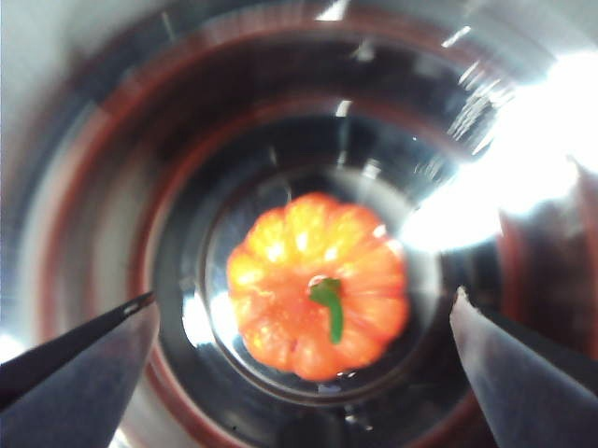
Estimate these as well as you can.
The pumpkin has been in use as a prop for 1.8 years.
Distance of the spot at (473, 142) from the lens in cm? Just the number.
20.0
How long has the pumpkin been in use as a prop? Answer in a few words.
1.8 years
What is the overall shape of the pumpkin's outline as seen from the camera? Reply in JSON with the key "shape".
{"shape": "round"}
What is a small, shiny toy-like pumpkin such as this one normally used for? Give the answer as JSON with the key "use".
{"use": "decoration"}
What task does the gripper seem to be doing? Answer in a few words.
Reaching for a small pumpkin
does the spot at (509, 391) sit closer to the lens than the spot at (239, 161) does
Yes
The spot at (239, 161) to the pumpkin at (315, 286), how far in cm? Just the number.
10.1
